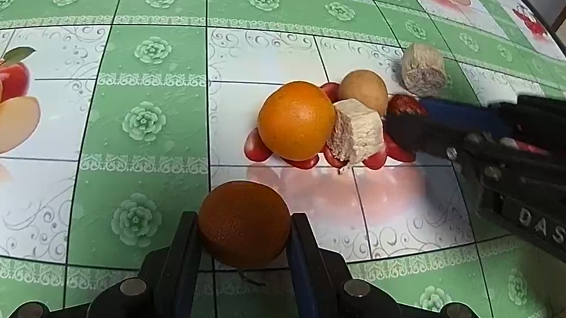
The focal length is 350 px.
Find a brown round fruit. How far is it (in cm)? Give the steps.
Pixel: (241, 219)
Opposite edges: (198, 224), (290, 224)
Size in the image = 290 - 198 = 92 px
Real size ≈ 3.0 cm
Depth = focal length * real size / size in the image = 350 * 3.0 / 92 = 11.4 cm
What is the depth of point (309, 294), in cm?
7.9
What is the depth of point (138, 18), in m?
0.197
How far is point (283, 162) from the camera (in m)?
0.156
